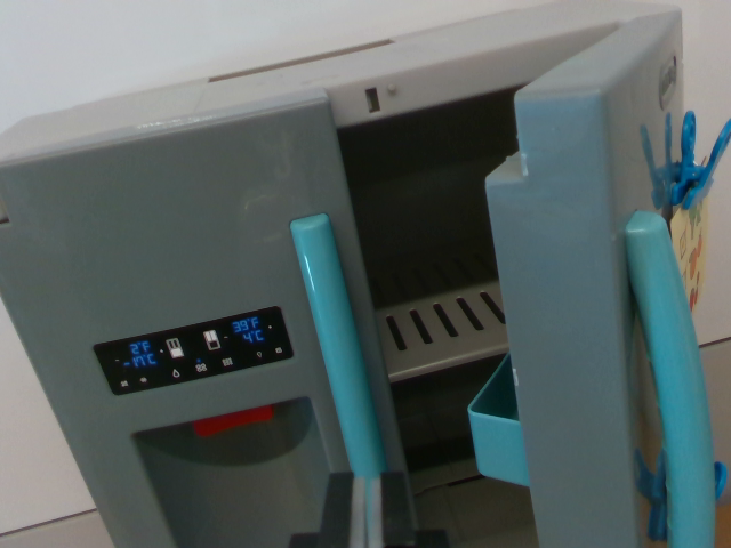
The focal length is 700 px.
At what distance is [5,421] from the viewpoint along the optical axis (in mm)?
562

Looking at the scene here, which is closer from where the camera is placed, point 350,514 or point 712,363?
point 350,514

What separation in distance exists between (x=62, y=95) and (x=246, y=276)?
0.851ft

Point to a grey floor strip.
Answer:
(46, 534)

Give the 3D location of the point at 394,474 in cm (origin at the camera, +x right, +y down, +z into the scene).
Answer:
(0.5, 4.0, 14.7)

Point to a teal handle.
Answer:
[335, 343]

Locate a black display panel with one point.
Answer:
(194, 348)

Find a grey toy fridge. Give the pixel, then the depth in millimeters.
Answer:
(206, 228), 290 millimeters

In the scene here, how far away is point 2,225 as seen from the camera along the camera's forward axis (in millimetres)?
276

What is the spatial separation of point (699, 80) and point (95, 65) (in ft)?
1.440

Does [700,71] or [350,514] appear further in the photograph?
[700,71]

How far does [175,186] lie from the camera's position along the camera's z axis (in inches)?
11.13

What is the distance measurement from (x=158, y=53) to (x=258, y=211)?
0.792 ft

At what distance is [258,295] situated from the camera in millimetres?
304

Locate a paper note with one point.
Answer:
(693, 257)

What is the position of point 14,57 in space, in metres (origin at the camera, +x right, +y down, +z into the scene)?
(-0.232, -0.146, 0.460)

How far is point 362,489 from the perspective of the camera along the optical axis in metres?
0.144

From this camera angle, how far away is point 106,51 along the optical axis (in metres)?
0.467

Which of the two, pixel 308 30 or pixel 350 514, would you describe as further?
pixel 308 30

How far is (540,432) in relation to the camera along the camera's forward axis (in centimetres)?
26.7

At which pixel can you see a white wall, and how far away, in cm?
(137,46), 47.0 cm

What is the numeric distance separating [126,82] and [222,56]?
2.62 inches

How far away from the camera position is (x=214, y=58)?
48.0 cm
